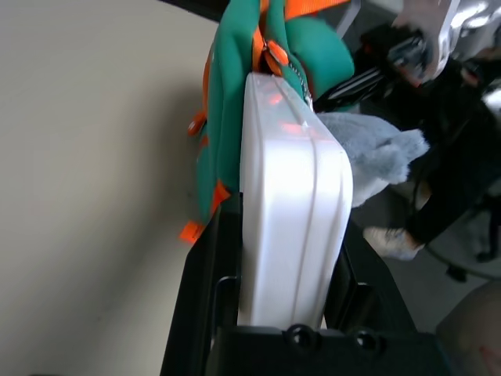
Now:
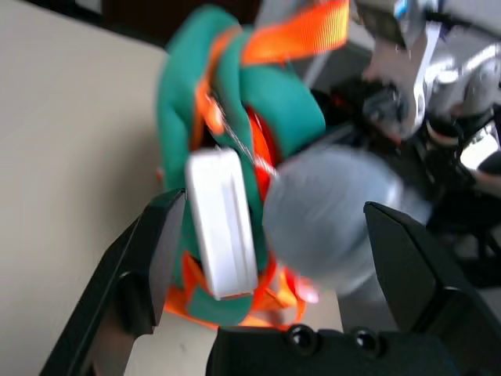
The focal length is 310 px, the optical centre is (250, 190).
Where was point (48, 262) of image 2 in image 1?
[101, 192]
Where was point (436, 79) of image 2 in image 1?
[464, 24]
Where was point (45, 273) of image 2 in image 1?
[100, 201]
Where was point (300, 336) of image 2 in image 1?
on the gripper
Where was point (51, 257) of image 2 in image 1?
[103, 188]
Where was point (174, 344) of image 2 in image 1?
hidden
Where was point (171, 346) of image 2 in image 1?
hidden
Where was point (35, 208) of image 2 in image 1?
[86, 146]
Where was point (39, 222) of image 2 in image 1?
[91, 158]
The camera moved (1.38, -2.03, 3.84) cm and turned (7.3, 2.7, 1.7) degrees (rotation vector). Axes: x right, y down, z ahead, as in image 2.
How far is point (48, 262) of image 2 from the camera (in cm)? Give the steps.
In image 1: (101, 192)
Lens distortion: small
Without the rotation = (101, 192) rotated by (-7.3, -2.7, -1.7) degrees = (82, 237)
Disparity in x = 82 - 48 = 34 px
Pixels from centre = 82 - 250 = -168 px
Depth = (focal length * move right - pixels from centre * move ahead) / disparity = (310 * 1.38 - (-168) * 3.84) / 34 = (427.8 - (-645.12)) / 34 = 1072.92 / 34 = 31.6 cm
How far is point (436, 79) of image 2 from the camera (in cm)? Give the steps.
In image 1: (464, 24)
Lens distortion: small
Without the rotation = (464, 24) rotated by (-7.3, -2.7, -1.7) degrees = (428, 70)
Disparity in y = 70 - 79 = -9 px, too small to triangulate
Depth ~ 24.8 cm
